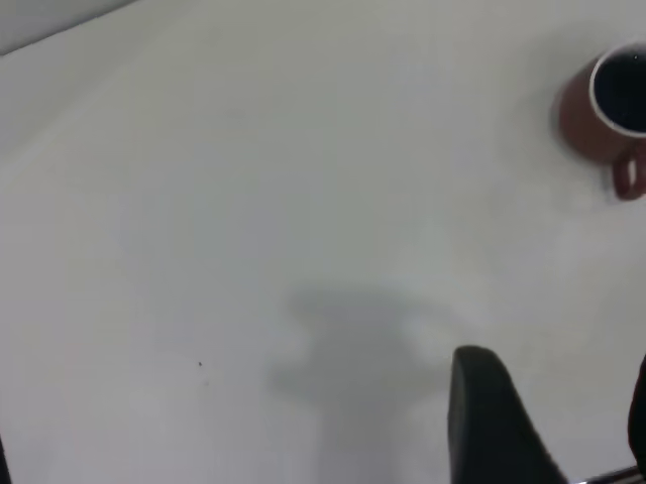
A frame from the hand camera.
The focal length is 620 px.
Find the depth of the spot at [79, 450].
24.1 in
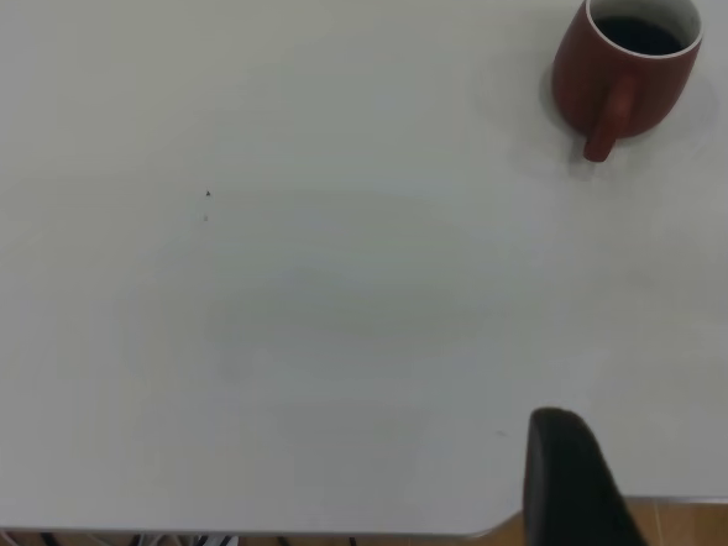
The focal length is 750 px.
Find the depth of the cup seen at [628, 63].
19.5 in
